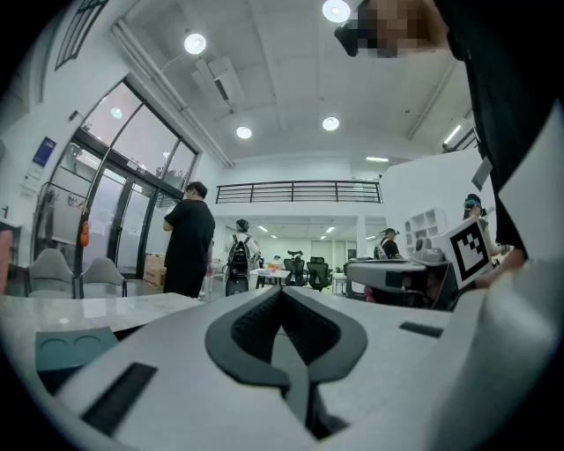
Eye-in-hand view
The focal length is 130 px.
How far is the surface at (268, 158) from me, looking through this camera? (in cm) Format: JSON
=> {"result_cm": 525.5}
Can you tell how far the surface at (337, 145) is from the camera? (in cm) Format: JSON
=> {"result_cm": 469.5}
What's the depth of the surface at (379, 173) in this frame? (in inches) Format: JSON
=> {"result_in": 192.7}
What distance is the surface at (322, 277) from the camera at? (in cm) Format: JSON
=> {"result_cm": 315.0}
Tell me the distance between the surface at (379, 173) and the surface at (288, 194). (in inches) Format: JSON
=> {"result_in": 167.5}
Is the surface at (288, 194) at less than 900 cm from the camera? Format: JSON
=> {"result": true}
